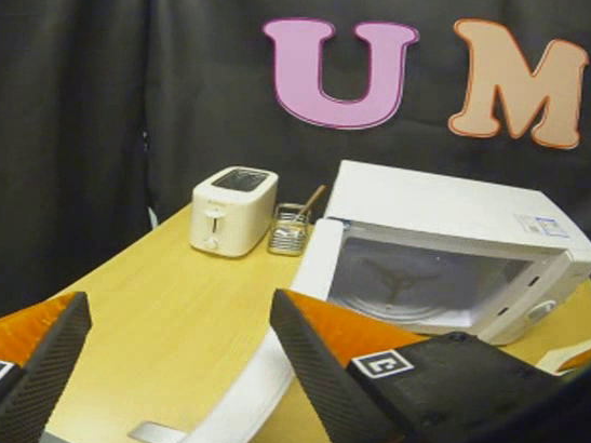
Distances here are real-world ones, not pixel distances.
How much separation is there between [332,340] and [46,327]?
0.097 m

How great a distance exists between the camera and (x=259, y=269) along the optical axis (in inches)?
26.99

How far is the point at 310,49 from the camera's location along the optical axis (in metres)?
0.661

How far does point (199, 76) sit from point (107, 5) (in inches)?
11.88

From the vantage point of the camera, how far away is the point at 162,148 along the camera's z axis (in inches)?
31.50

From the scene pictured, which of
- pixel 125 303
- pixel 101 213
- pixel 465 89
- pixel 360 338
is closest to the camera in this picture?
pixel 360 338

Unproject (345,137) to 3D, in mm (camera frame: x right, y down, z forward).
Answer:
(117, -203, 746)

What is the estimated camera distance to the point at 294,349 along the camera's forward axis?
0.428 feet

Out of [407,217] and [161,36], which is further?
[161,36]

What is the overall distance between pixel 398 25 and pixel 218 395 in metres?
0.801

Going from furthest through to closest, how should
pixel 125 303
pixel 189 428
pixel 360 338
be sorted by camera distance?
pixel 125 303
pixel 189 428
pixel 360 338

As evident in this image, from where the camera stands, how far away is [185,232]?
763mm

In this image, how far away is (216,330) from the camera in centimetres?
51.0

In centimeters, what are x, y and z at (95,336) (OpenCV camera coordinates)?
(-27.3, 20.8, 42.3)

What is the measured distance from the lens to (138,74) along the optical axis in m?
0.688

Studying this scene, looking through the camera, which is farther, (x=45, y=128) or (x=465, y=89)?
(x=465, y=89)

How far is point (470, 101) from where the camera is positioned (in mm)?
619

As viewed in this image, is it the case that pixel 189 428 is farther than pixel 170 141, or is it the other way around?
pixel 170 141

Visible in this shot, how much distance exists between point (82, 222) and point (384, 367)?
0.812m

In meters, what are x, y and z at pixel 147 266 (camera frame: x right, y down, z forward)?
(-0.277, 0.105, 0.616)

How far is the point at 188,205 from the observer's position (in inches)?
34.68

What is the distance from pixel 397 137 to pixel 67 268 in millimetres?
839

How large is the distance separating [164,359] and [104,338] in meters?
0.097
